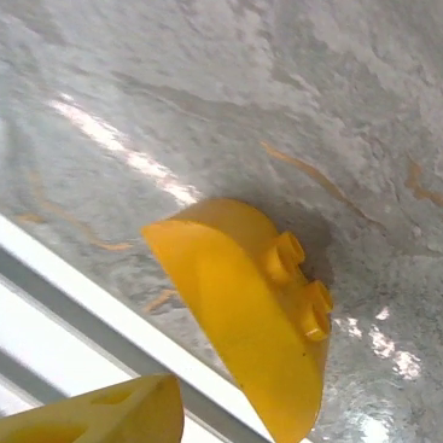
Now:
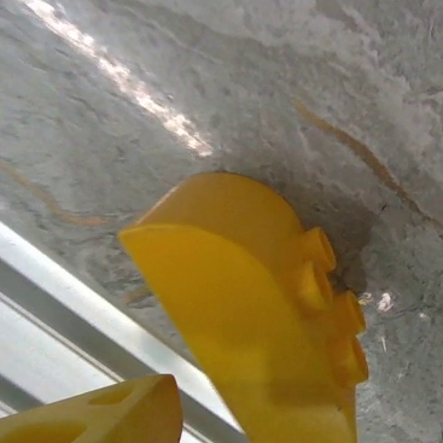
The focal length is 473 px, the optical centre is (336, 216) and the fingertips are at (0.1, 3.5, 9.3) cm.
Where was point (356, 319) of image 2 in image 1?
[322, 298]
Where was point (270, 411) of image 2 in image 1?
[258, 364]
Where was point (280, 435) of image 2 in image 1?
[264, 386]
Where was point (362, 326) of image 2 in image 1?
[328, 306]
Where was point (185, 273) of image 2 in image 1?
[185, 258]
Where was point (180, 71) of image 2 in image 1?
[180, 129]
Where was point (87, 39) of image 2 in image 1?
[116, 113]
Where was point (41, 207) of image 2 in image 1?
[83, 238]
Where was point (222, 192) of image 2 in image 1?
[215, 206]
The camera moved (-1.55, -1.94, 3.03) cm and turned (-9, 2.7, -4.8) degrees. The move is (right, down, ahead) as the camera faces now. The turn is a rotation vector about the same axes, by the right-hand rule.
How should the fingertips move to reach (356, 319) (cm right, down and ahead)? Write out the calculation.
Match in image 1: (322, 298)
Lens distortion: small
Without the rotation = (322, 298) rotated by (9, -2.7, 4.8) degrees = (296, 221)
Shift in y = 221 − 319 = -98 px
Pixels from centre = 221 − 216 = 5 px
Depth = (focal length × move down − pixels from centre × move ahead) ÷ shift = (473 × (-1.94) − 5 × 3.03) ÷ (-98) = (-917.62 − 15.15) ÷ (-98) = -932.77 ÷ (-98) = 9.5 cm
Right of the camera = (x − centre x) × depth ÷ focal length = (356 − 336) × 9.5 ÷ 473 = 0.4 cm
Down from the camera = (y − centre y) × depth ÷ focal length = (319 − 216) × 9.5 ÷ 473 = 2.1 cm
From the fingertips = (right, down, depth) − fingertips = (0.4, 2.1, 9.5) − (0.1, 3.5, 9.3) = (0.3, -1.4, 0.2) cm
Between the fingers? maybe
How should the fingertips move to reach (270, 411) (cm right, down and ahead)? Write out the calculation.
Match in image 1: (258, 364)
Lens distortion: small
Without the rotation = (258, 364) rotated by (9, -2.7, 4.8) degrees = (229, 279)
Shift in y = 279 − 411 = -132 px
Pixels from centre = 279 − 216 = 63 px
Depth = (focal length × move down − pixels from centre × move ahead) ÷ shift = (473 × (-1.94) − 63 × 3.03) ÷ (-132) = (-917.62 − 190.89) ÷ (-132) = -1108.51 ÷ (-132) = 8.4 cm
Right of the camera = (x − centre x) × depth ÷ focal length = (270 − 336) × 8.4 ÷ 473 = -1.2 cm
Down from the camera = (y − centre y) × depth ÷ focal length = (411 − 216) × 8.4 ÷ 473 = 3.5 cm
From the fingertips = (right, down, depth) − fingertips = (-1.2, 3.5, 8.4) − (0.1, 3.5, 9.3) = (-1.3, 0.0, -0.9) cm
Between the fingers? yes
